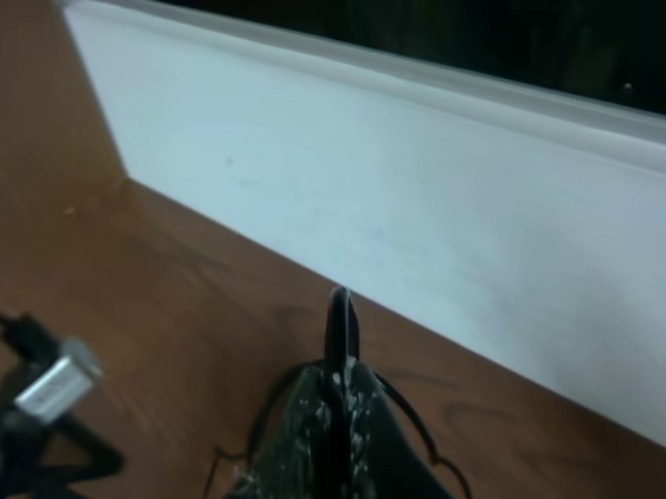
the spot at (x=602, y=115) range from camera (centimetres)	41
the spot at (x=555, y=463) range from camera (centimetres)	56
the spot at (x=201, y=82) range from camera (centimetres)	67
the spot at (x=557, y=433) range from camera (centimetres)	58
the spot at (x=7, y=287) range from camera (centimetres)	77
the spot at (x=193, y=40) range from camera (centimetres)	62
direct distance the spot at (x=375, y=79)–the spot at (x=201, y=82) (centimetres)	30
